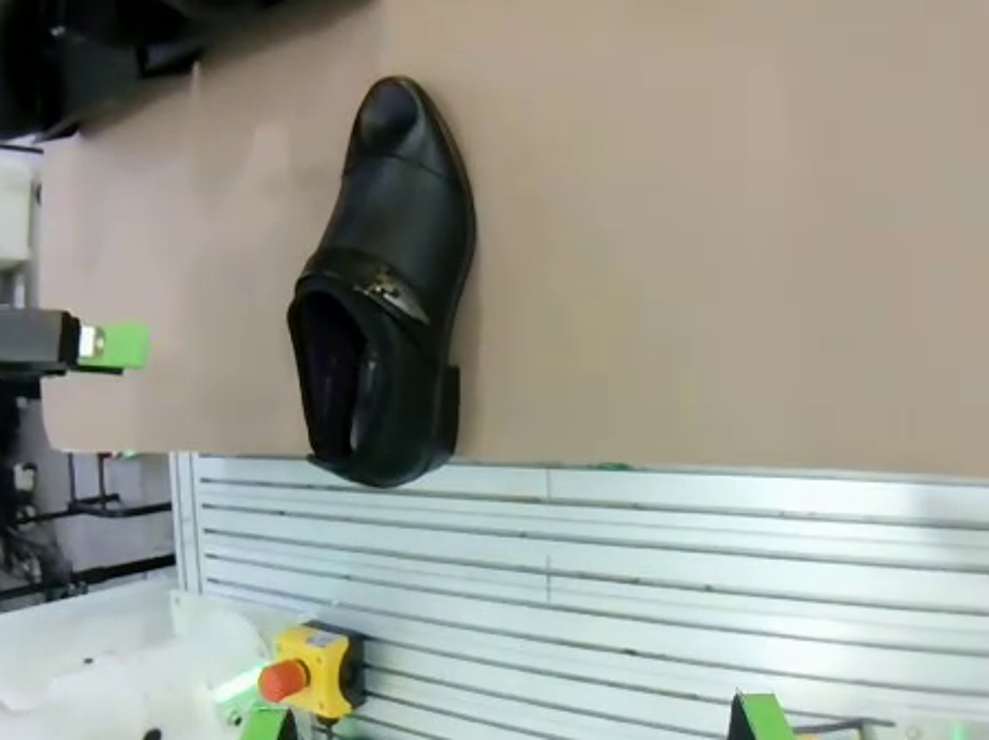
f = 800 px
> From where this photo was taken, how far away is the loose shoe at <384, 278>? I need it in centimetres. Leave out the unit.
45.7
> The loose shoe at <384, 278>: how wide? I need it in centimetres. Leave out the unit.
10.2
